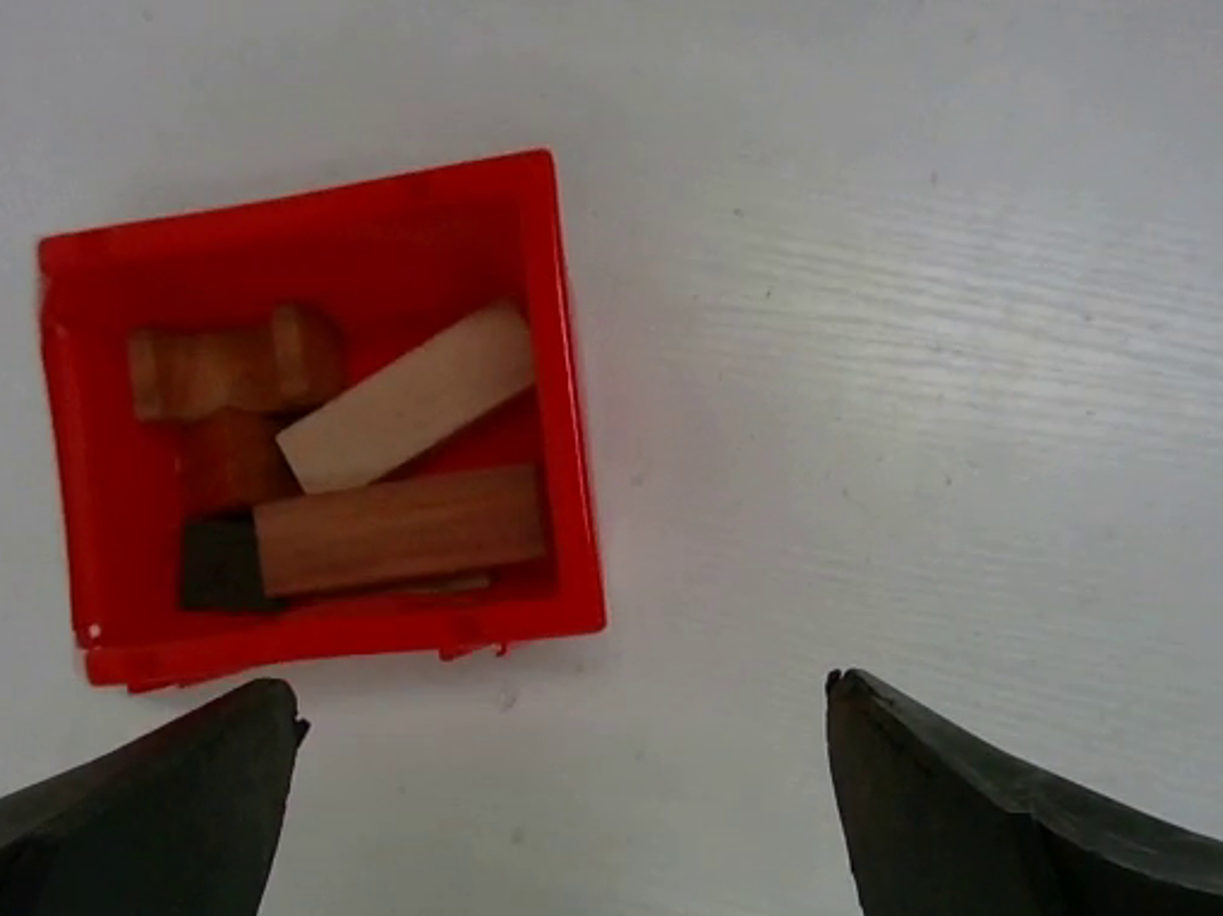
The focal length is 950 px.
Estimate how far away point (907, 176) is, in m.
0.288
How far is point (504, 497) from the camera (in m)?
0.271
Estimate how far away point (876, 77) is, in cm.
28.8
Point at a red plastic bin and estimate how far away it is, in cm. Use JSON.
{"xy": [399, 257], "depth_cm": 26.1}
